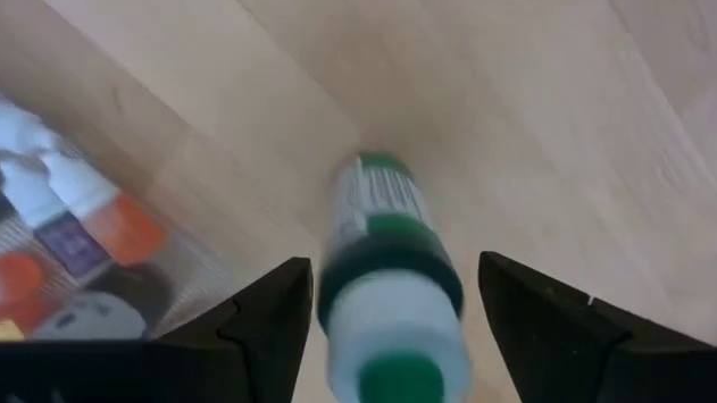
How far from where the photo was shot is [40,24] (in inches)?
4.73

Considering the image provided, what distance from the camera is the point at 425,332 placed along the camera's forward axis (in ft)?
0.208

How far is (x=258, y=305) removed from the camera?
0.070m

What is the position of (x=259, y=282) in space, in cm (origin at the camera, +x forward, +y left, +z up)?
(8.2, 2.2, -1.8)

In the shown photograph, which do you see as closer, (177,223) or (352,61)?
(352,61)

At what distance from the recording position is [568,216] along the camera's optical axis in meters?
0.146

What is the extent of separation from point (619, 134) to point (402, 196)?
3.49 inches

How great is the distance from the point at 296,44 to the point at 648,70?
0.401 feet

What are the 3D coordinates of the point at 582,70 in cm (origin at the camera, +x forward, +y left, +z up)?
(12.6, -7.8, 4.5)

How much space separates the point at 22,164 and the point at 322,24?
0.392 ft

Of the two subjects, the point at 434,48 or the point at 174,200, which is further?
the point at 174,200

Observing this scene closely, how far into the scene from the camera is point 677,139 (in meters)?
0.135

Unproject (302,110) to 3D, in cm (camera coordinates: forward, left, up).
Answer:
(13.1, 2.0, 3.2)

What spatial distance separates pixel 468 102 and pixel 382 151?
0.035 metres

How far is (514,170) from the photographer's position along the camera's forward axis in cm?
13.9

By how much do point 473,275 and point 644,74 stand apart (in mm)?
97

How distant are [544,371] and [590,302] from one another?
0.017 meters

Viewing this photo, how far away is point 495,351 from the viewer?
0.172 metres

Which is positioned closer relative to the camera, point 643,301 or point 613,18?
point 613,18

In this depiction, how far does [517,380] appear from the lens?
0.280ft

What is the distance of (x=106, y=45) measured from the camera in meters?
0.123
